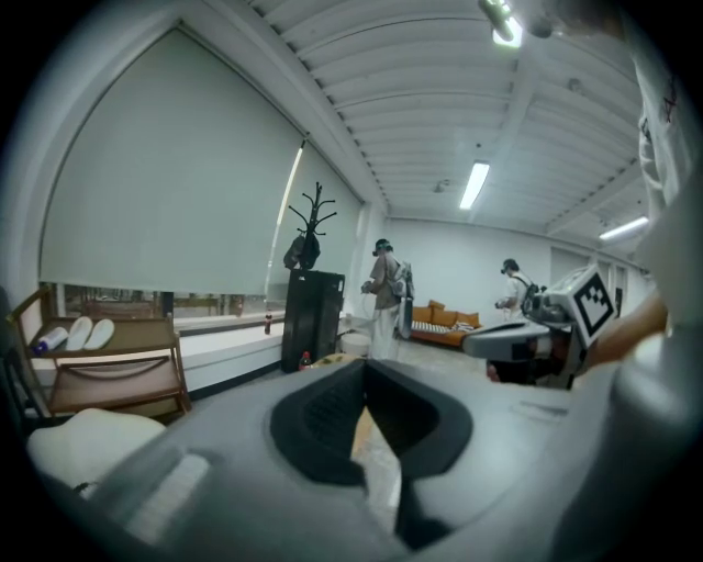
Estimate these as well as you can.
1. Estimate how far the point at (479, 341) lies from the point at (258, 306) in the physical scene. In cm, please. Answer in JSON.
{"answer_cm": 180}
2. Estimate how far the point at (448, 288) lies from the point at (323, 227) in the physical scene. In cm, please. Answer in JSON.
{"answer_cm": 277}
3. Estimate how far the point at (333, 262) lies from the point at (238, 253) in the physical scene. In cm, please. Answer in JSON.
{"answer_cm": 145}
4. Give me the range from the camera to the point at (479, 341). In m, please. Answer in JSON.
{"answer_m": 0.16}
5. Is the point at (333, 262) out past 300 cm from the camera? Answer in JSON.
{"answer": false}
